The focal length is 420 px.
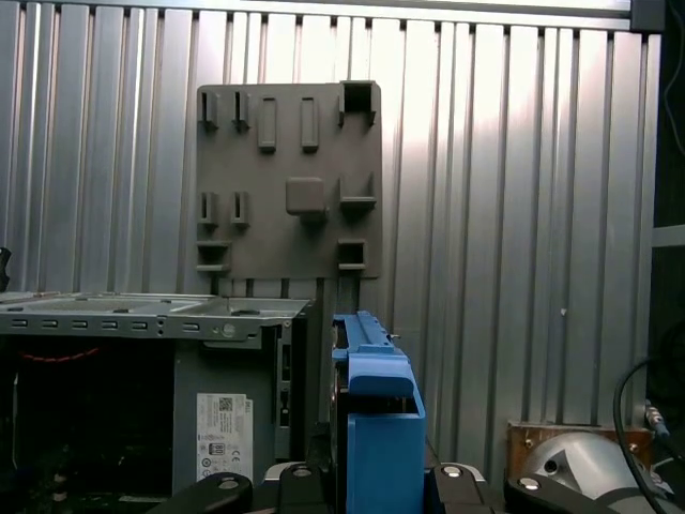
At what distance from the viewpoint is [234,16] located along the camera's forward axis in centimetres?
48.2

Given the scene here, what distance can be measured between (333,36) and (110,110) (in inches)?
10.59

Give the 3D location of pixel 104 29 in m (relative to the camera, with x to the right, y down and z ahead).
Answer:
(-0.275, -0.268, 0.481)

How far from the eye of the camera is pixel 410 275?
0.479 metres

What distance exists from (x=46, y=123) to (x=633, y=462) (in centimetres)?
69.0

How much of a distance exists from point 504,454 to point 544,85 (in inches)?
16.70

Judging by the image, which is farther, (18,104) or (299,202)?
(18,104)

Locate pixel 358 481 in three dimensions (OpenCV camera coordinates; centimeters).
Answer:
(0.4, 5.5, 10.7)

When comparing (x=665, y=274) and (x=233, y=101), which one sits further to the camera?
(x=665, y=274)

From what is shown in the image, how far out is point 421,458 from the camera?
0.108 meters

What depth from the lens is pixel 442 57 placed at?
0.482 m

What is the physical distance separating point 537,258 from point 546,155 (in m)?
0.118

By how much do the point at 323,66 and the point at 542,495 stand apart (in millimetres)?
478

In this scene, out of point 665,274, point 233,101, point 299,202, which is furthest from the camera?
point 665,274

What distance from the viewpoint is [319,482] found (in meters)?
0.104

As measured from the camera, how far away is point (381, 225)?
1.552 feet

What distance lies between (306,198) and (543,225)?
29.6cm

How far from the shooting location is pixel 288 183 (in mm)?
334

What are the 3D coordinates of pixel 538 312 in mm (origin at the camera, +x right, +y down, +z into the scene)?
(223, 56, 479)

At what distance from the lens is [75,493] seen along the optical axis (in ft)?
1.464

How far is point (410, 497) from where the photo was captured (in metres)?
0.107

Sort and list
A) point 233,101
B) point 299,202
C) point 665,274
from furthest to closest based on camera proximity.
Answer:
point 665,274 > point 233,101 > point 299,202
